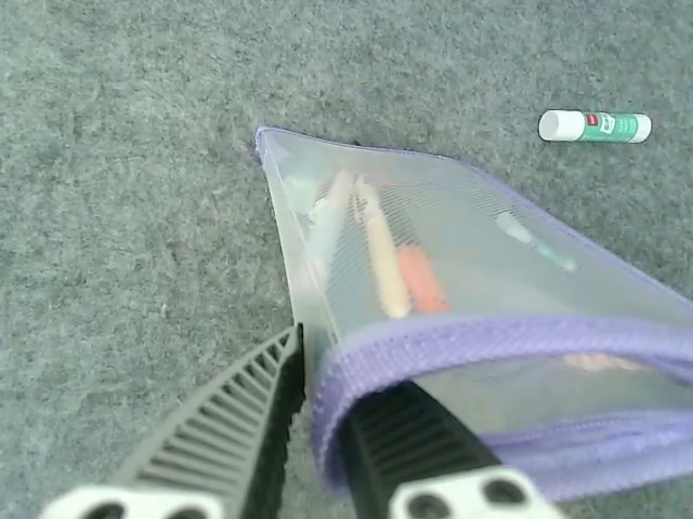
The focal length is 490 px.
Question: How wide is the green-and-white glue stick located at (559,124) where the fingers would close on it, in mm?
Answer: Approx. 19 mm.

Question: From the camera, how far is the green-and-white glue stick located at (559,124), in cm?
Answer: Approx. 32.2 cm.

